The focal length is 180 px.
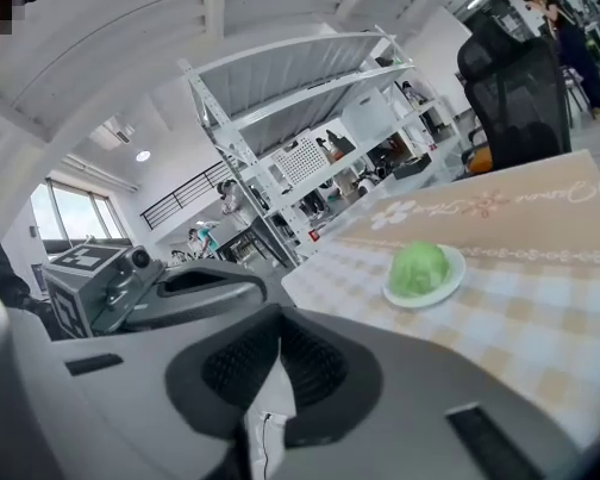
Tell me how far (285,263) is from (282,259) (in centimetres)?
7.4

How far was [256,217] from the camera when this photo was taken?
2.400 m

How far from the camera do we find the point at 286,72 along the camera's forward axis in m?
1.025

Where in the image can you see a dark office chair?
(512, 92)

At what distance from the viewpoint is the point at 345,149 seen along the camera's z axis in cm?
95.1

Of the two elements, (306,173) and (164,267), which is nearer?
(164,267)

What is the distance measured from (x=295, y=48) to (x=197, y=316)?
1.511 m

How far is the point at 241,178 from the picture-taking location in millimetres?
1205

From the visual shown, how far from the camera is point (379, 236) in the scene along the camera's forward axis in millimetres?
542

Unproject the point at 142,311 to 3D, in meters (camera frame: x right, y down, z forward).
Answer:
(-0.115, 0.058, 0.102)

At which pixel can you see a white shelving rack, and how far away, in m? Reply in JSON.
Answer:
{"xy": [292, 117], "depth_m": 0.990}

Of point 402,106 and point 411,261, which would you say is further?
point 402,106

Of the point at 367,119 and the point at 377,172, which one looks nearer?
the point at 367,119

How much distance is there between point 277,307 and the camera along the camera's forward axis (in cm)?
10.2

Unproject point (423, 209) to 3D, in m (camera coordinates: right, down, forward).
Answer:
(0.377, -0.084, 0.492)

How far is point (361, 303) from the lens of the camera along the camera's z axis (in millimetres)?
355

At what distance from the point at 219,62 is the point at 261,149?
653mm

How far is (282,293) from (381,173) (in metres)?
1.831

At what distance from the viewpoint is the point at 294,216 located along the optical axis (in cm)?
77.7
